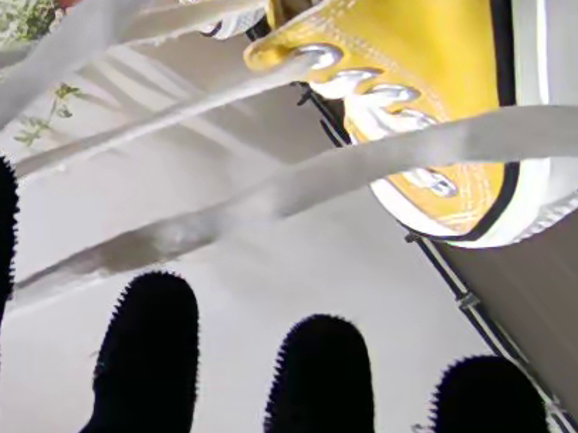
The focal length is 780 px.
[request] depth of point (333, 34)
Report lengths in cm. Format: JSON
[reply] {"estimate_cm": 17.3}
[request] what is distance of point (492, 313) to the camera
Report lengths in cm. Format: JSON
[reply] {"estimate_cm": 51.4}
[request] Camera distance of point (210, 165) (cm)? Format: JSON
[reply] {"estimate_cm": 54.0}
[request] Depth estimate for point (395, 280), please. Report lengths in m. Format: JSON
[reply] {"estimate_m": 0.533}
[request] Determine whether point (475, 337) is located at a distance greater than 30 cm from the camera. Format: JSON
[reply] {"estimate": true}
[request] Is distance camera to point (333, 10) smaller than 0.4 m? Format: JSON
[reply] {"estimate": true}
